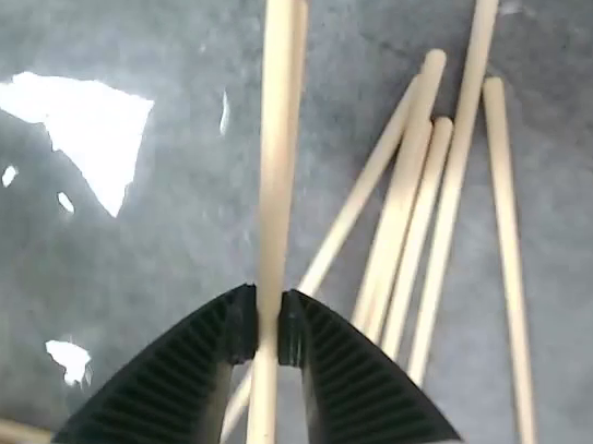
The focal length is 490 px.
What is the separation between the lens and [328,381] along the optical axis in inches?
3.80

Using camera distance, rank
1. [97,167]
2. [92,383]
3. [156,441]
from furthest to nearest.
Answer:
[92,383], [97,167], [156,441]

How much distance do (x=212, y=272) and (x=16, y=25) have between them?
97 millimetres

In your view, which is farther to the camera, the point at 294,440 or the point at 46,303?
the point at 294,440

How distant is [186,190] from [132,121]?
0.027 meters

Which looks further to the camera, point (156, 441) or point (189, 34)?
point (189, 34)

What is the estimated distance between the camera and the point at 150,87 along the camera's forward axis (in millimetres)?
148

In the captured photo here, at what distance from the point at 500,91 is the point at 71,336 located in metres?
0.178

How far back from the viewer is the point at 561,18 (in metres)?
0.139

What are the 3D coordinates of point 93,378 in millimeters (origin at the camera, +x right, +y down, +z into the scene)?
(-84, 65, 206)

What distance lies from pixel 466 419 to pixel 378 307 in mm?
77

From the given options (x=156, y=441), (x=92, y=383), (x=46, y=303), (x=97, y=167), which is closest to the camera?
(x=156, y=441)

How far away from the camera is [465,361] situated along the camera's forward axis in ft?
0.657

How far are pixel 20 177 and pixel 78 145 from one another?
24 millimetres

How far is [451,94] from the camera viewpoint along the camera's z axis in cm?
14.9

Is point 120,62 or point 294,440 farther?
point 294,440

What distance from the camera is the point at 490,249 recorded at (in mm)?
175

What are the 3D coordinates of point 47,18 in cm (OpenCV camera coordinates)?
(-6.9, -5.7, 13.9)

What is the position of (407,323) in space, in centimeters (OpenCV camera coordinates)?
(4.3, 4.0, 19.1)

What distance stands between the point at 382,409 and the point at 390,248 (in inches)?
3.53

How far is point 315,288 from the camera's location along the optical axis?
18.3cm

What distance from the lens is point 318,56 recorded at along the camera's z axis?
5.67 inches

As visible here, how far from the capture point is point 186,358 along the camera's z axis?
3.97 inches
